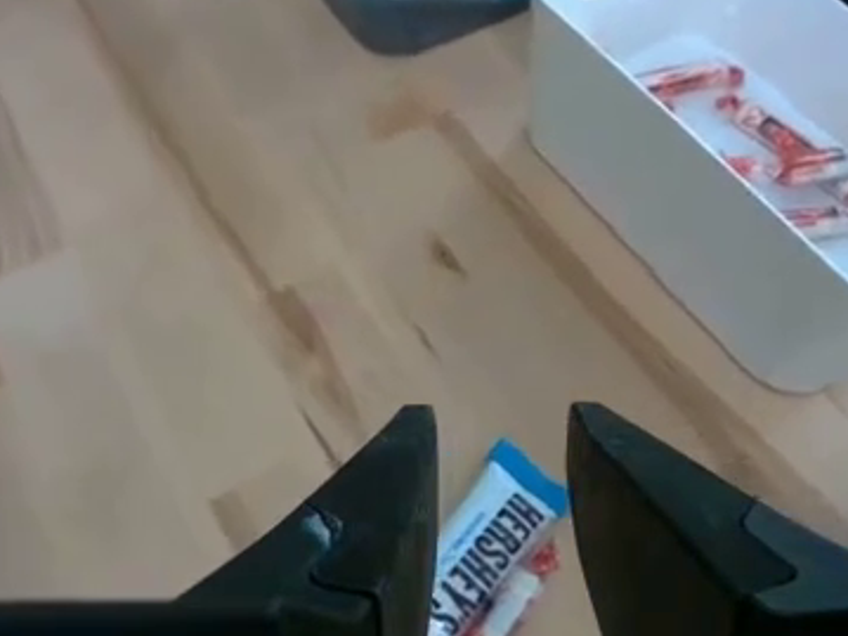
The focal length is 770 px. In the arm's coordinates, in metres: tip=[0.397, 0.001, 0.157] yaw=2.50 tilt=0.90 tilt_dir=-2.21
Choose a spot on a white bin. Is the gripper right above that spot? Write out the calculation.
White bin: at (830, 157)
Spot straight below the gripper: (480, 626)
Gap right in the image ≈ 0.153 m
Gap up in the image ≈ 0.188 m
Image right, in the arm's axes = (cos(yaw), sin(yaw)) = (cos(2.50), sin(2.50)) = (-0.801, 0.598)
Image up, in the arm's axes = (-sin(yaw), cos(yaw)) = (-0.598, -0.801)
Move = gap right × image right + gap up × image up = 0.153 × (-0.801, 0.598) + 0.188 × (-0.598, -0.801) = (-0.235, -0.059) m
New position = tip + move = (0.397, 0.001) + (-0.235, -0.059) = (0.162, -0.058) m
Length of the move = √((-0.235)² + (-0.059)²) = 0.242 m
Lined up (within 0.02 m)? 0.242 ≥ 0.02, so no
